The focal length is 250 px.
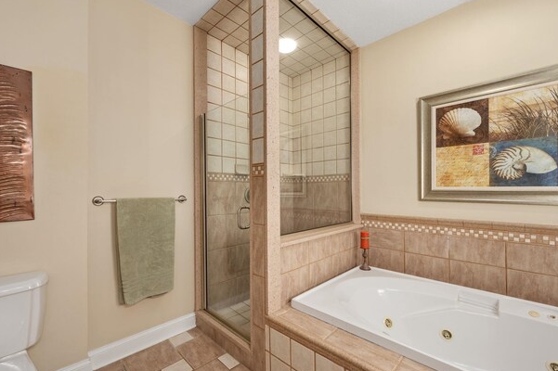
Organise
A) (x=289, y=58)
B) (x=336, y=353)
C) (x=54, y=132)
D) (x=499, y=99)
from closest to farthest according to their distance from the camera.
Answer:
(x=336, y=353), (x=54, y=132), (x=499, y=99), (x=289, y=58)

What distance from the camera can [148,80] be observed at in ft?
5.86

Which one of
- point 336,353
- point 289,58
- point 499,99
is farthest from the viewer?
point 289,58

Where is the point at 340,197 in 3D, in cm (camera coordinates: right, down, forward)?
(56, 11, 229)

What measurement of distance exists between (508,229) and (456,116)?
0.82 m

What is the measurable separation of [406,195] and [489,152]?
596 mm

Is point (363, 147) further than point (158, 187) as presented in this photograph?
Yes

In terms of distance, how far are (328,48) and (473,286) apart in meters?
2.21

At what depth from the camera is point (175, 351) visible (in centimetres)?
166

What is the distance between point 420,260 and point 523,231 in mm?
632

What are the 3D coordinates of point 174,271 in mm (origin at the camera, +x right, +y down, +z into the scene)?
(-813, 664, 1863)

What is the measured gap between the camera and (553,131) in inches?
58.2

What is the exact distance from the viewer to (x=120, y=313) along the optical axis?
162 cm

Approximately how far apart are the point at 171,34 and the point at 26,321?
2.03 meters

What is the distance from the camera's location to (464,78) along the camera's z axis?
1.78m

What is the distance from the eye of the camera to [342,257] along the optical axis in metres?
2.02

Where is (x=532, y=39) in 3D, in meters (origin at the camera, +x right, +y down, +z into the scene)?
(1.55, -0.89, 1.55)

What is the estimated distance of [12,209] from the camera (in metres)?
1.19

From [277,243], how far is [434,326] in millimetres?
1083

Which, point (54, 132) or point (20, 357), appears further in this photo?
point (54, 132)

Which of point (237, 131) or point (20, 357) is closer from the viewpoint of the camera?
point (20, 357)

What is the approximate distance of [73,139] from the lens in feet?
4.52

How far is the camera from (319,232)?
1876mm
